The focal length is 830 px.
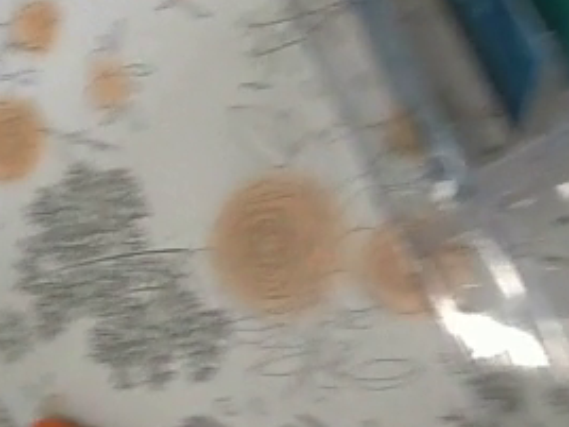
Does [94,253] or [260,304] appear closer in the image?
[260,304]

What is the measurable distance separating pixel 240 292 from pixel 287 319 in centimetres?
1.7

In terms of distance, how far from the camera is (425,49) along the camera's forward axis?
0.761 feet

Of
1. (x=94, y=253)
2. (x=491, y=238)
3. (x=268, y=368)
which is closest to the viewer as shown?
(x=491, y=238)

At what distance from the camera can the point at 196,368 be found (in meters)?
0.251

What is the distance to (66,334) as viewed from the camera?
271mm

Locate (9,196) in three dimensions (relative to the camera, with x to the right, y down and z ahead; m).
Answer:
(-0.092, -0.005, 0.286)

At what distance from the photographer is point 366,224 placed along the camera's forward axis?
0.234 m

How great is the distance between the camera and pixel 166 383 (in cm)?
25.4

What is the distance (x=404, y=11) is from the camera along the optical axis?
0.236 metres

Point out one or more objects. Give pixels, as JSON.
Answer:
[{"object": "clear rack", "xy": [395, 41]}]

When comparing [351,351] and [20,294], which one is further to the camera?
[20,294]

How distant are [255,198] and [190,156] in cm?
2.6

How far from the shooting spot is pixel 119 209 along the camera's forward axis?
0.878ft

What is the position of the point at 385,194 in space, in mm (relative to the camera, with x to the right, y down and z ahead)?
(29, -5, 233)

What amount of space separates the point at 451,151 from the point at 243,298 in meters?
0.075

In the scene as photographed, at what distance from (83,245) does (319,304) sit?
83 millimetres

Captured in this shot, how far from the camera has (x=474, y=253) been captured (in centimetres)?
22.0
